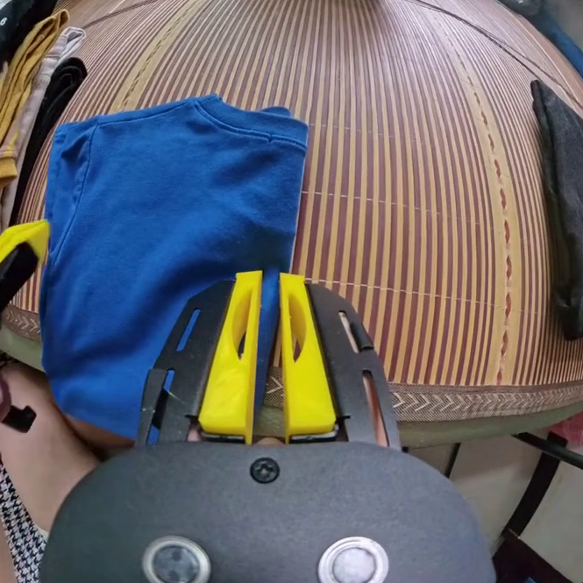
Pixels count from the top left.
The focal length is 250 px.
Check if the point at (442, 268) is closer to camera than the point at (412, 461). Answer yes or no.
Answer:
No.
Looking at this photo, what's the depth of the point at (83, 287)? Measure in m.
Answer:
0.171
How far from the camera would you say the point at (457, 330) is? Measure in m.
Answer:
0.185
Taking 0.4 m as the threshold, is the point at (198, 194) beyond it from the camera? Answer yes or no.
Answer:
No.
